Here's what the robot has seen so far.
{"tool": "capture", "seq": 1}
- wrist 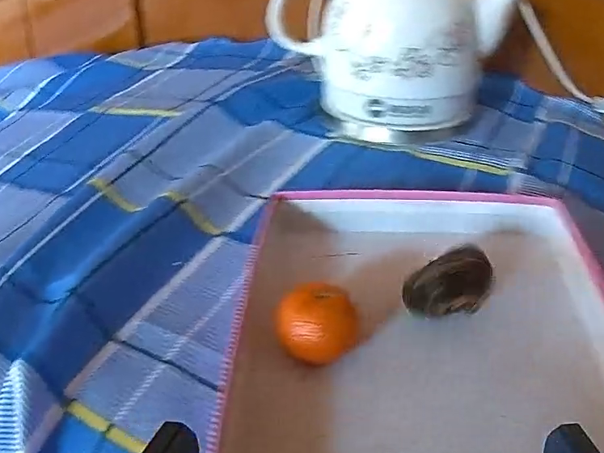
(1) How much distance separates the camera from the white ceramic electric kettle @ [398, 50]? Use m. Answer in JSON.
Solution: {"result_m": 0.374}
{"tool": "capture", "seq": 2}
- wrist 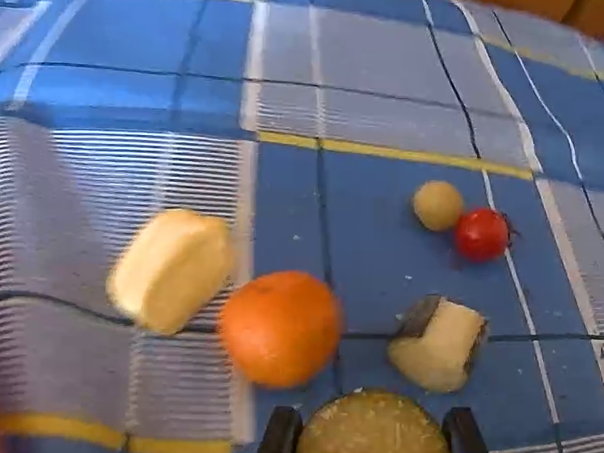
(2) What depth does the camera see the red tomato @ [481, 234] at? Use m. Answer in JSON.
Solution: {"result_m": 0.229}
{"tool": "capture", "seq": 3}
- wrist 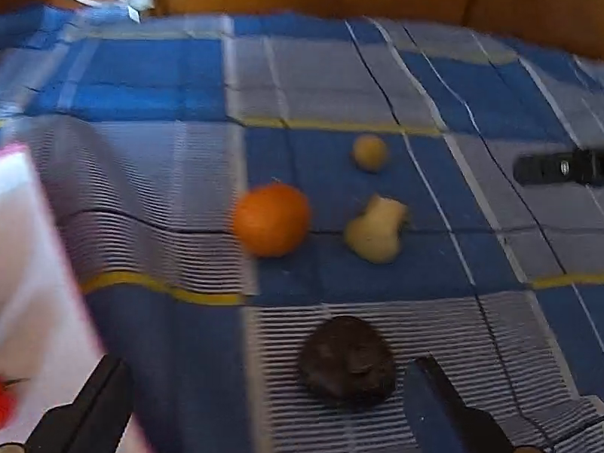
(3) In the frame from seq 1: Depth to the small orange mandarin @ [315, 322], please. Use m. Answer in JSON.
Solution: {"result_m": 0.223}
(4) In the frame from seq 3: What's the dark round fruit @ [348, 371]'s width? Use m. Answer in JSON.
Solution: {"result_m": 0.041}
